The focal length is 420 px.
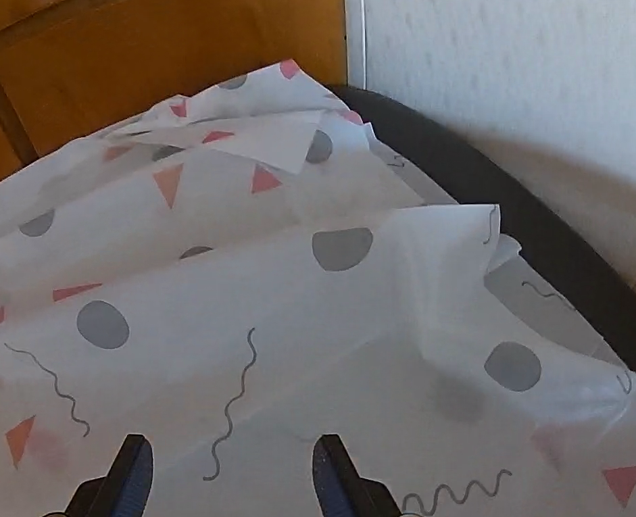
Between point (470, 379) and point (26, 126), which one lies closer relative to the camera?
point (470, 379)

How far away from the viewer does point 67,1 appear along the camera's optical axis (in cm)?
27.5

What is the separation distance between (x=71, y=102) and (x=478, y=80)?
395 millimetres

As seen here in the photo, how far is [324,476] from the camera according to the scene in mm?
98

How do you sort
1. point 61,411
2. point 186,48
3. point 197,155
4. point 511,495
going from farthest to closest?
1. point 186,48
2. point 197,155
3. point 61,411
4. point 511,495

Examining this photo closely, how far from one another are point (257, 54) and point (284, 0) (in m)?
0.074

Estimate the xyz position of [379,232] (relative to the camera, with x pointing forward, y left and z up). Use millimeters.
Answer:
(208, -31, 13)

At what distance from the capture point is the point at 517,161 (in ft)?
1.214

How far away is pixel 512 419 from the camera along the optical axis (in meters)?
0.200

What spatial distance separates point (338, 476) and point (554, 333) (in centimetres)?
21.8

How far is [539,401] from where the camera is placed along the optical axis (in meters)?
0.192

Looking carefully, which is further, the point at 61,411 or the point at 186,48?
the point at 186,48

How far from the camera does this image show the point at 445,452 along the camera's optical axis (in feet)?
0.624

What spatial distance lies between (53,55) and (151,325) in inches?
11.36

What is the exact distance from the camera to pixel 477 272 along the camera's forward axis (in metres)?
0.250

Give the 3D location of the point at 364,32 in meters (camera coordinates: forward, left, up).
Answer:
(0.468, -0.071, 0.284)

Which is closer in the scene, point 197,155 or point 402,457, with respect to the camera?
point 402,457

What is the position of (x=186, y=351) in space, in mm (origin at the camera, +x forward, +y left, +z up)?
(215, 72, -51)

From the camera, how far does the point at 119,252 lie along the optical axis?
276 millimetres

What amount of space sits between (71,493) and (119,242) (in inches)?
7.09

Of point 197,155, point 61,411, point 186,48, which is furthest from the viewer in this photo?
point 186,48

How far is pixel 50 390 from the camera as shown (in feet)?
0.679

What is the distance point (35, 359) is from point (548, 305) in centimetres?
34.3
